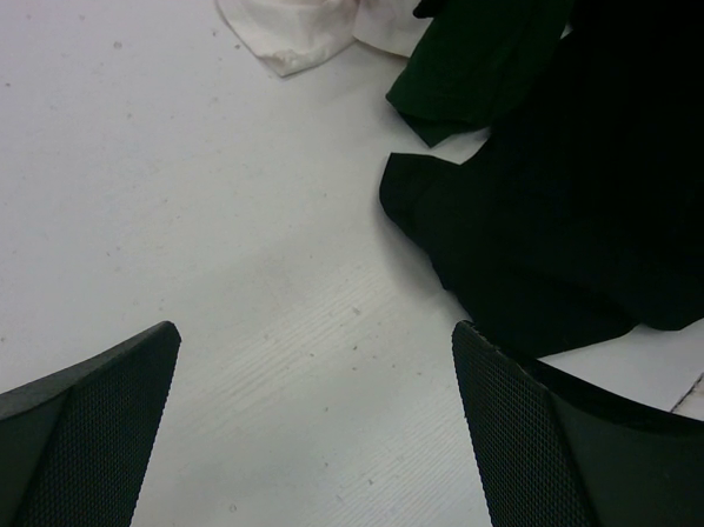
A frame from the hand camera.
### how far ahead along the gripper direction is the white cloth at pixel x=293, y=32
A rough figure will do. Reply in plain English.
Measured along the approach axis, the fingertips are short of the white cloth at pixel x=293, y=32 by 40 centimetres.

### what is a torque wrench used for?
tightening bolts to a set torque

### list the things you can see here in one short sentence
there's a white cloth, a dark green cloth, a black cloth, a white surface and the gripper's fingers.

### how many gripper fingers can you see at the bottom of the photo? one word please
two

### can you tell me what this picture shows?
a gripper's dark textured fingers are over a scuffed white surface, with some pieces of fabric lying toward the top and right.

